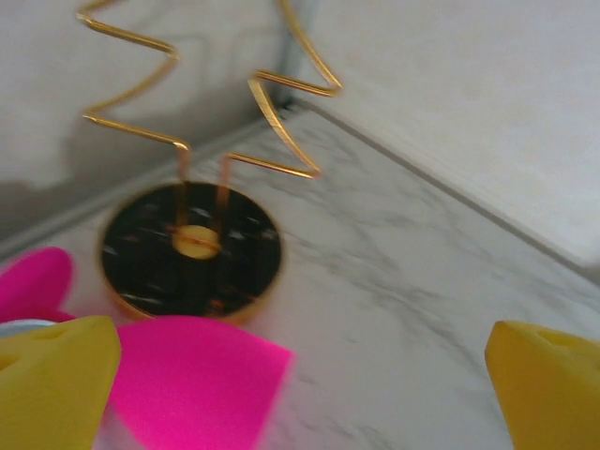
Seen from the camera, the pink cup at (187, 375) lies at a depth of 19.6 centimeters.
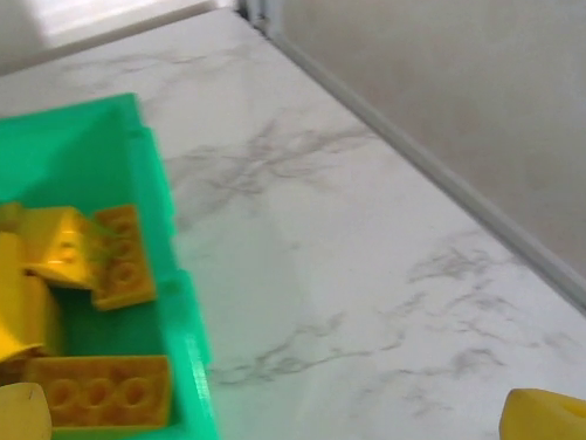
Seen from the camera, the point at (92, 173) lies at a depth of 25.0 centimeters.
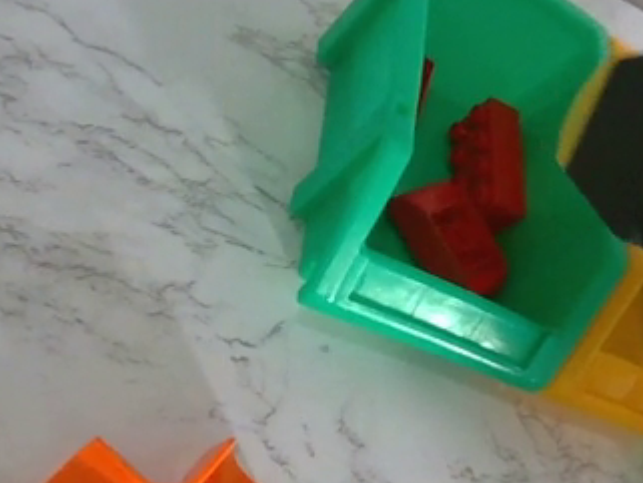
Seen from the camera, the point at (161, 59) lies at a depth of 33.6 centimeters.
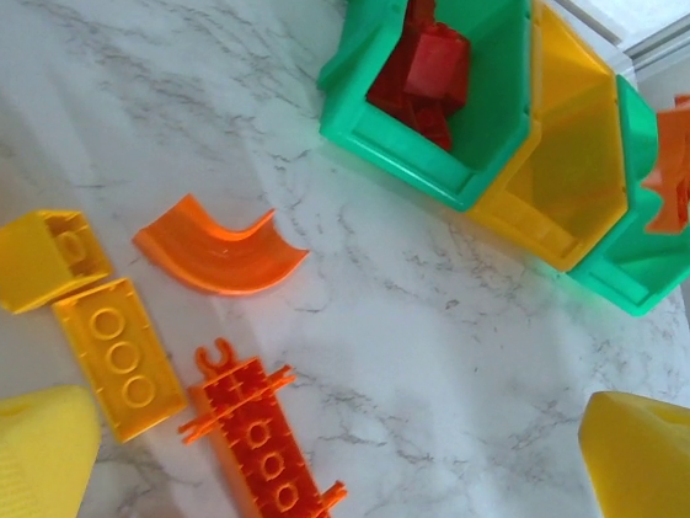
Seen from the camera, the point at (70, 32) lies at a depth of 23.3 centimeters.
